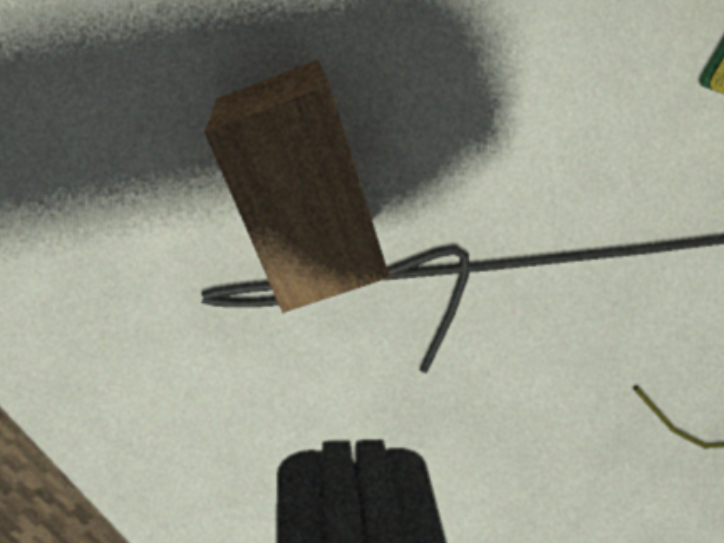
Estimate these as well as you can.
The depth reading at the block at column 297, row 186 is 8 inches.
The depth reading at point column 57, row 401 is 11 inches.
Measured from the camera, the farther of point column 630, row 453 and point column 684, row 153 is point column 630, row 453.
